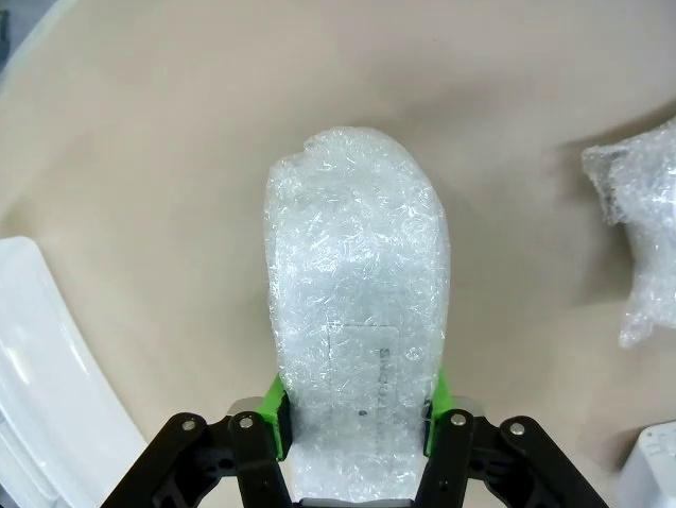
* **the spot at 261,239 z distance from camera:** 19.4 cm
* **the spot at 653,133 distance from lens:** 11.1 cm
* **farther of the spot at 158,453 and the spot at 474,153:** The spot at 474,153
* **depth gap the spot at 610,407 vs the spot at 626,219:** 5.1 cm
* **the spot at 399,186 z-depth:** 10.6 cm
